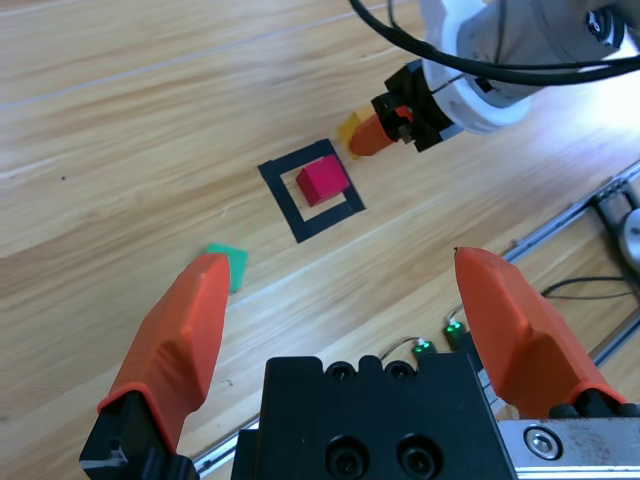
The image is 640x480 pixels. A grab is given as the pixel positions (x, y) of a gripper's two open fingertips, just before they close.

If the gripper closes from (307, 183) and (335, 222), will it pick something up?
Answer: No

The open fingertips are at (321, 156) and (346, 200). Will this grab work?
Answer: Yes

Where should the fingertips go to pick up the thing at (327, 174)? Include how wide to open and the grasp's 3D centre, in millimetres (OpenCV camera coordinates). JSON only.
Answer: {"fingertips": [[299, 154], [342, 215]], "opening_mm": 89, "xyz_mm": [2, -69, 469]}

